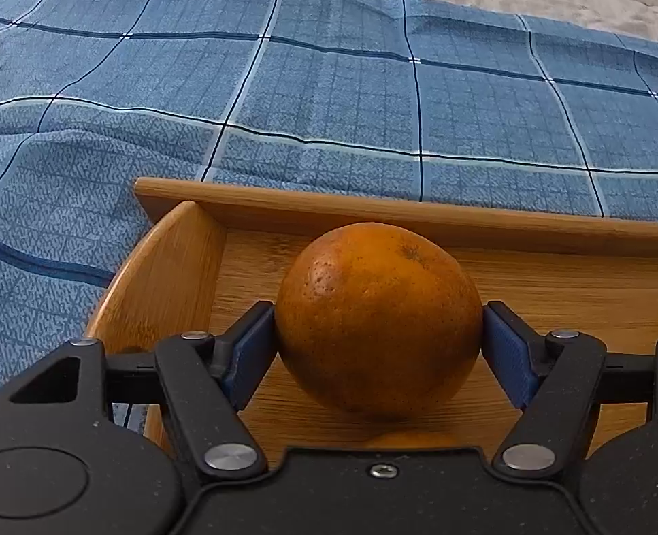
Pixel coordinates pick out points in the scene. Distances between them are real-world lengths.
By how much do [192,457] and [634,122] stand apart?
36.8cm

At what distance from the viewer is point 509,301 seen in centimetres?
20.8

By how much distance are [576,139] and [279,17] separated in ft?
0.76

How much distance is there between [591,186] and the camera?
0.27m

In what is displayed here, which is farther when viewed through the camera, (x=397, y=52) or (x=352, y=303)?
(x=397, y=52)

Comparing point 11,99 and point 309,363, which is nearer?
point 309,363

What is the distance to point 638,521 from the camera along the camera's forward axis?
1.81 inches

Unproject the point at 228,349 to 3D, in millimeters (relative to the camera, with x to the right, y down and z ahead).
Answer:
(-22, 18, 108)

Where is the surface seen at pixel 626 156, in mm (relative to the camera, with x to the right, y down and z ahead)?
(195, -68, 288)

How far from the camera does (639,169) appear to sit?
28.0 cm

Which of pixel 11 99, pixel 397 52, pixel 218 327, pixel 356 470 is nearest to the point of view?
pixel 356 470

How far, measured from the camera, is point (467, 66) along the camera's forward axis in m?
0.34

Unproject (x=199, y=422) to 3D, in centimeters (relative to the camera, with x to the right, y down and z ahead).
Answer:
(-2.0, 2.4, 7.4)

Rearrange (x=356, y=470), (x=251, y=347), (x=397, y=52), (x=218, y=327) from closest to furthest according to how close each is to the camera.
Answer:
(x=356, y=470) → (x=251, y=347) → (x=218, y=327) → (x=397, y=52)

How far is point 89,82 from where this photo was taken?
0.28 meters

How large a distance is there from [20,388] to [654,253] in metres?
0.27

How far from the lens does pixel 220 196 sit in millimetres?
210

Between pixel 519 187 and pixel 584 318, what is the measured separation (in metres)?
0.09

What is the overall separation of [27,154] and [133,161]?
6.4 cm

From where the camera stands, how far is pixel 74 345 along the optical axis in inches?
3.75

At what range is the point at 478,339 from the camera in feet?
0.44

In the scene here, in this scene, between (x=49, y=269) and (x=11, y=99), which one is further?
(x=11, y=99)

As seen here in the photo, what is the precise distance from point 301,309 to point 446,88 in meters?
0.23
